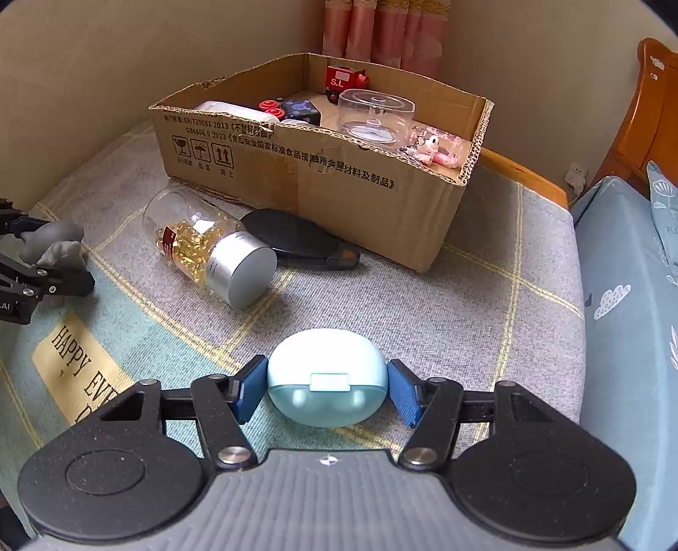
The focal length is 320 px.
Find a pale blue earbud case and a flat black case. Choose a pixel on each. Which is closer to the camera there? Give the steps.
Pale blue earbud case: at (328, 377), depth ≈ 12.0 cm
Flat black case: at (296, 237), depth ≈ 20.5 cm
Comparison: 12.0 < 20.5
Closer: pale blue earbud case
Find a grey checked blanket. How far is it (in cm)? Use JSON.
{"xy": [466, 296], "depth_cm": 20.1}
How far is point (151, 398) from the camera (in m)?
0.07
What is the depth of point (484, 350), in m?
0.18
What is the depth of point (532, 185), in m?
0.31
